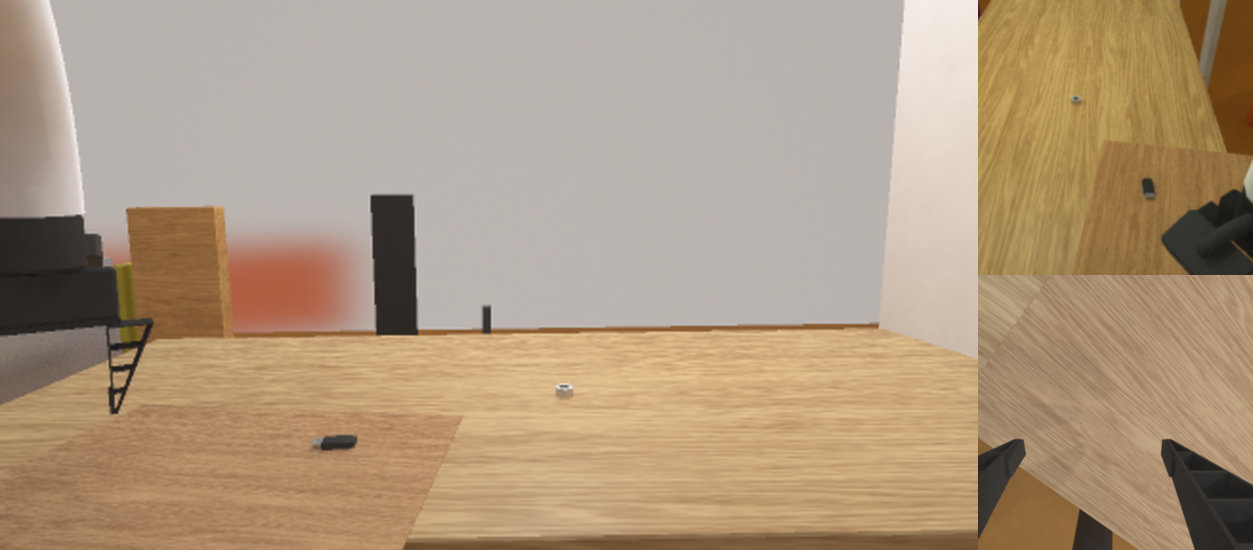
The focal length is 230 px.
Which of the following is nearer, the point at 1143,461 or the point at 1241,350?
the point at 1241,350

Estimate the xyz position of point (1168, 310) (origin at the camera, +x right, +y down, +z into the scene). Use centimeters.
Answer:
(3.6, -7.1, 16.3)

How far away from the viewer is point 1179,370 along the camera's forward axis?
0.179 metres

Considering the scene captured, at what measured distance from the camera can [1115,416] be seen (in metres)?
0.193

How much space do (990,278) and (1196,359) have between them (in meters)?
0.154

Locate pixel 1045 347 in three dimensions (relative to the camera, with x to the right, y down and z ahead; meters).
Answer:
(-0.052, -0.048, 0.172)

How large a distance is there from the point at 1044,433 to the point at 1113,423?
59mm

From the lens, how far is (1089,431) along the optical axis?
0.199 metres

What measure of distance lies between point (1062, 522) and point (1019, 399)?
1494 millimetres

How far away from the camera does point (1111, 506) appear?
0.230 m

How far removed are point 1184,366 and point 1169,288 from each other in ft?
0.181

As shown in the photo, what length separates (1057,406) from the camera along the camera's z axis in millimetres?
190

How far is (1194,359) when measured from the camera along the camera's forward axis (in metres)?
0.176

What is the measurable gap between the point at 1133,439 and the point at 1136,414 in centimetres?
2.3

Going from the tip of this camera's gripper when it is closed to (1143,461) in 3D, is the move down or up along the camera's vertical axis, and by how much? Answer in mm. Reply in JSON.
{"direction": "down", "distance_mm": 24}

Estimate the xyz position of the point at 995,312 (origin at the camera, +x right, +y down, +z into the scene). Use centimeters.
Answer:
(-8.5, -7.1, 16.4)

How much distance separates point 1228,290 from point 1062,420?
6.06 inches

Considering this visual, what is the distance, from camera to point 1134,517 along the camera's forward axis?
0.236 metres

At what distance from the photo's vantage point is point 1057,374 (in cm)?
18.0

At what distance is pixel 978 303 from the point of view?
0.530 feet

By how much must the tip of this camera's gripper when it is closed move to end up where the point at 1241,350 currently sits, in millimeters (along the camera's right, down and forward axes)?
(105, -65, 39)
